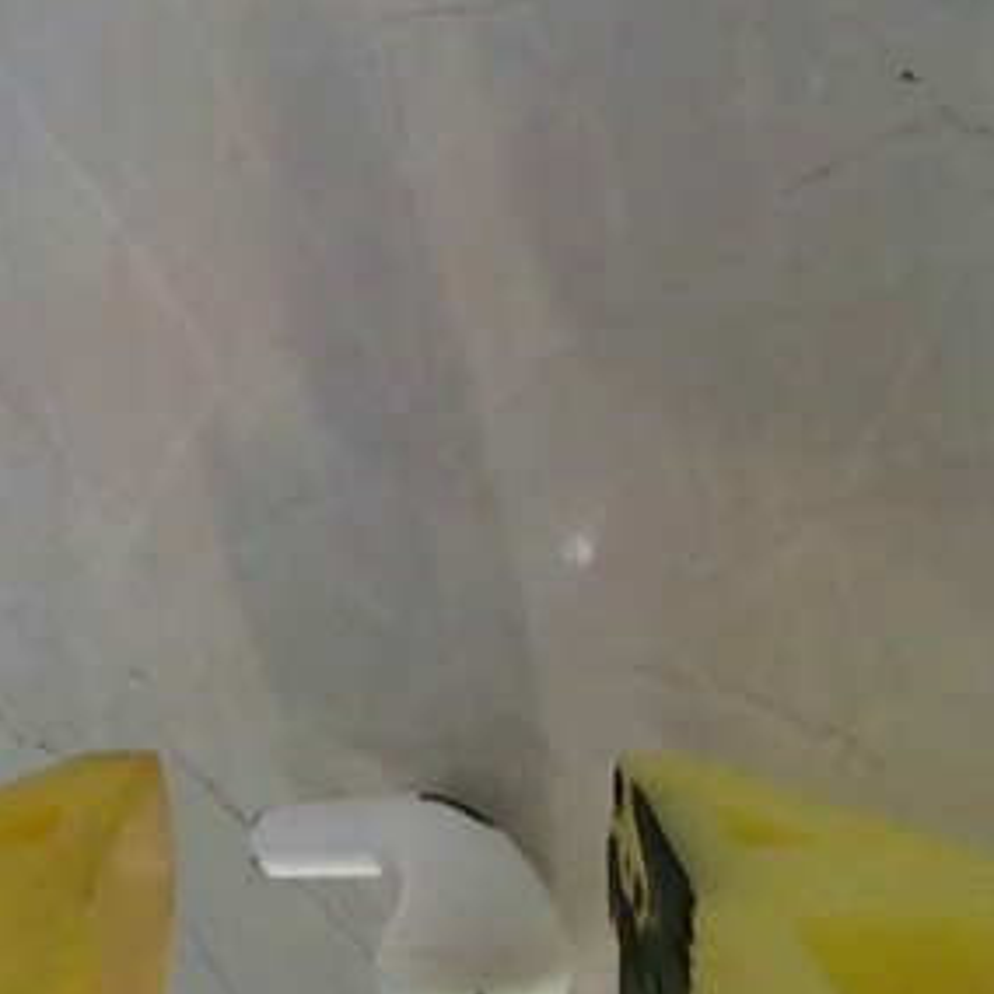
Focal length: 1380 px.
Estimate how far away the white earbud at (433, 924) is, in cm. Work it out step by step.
True size ≈ 1.4 cm
Edges: (380, 964), (524, 859)
Apparent size = √((524 − 380)² + (964 − 859)²) = 178 px
Depth = focal length × true size ÷ apparent size = 1380 × 1.4 ÷ 178 = 10.9 cm
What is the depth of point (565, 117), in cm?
9.8
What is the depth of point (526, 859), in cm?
11.2
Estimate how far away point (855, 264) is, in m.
0.086
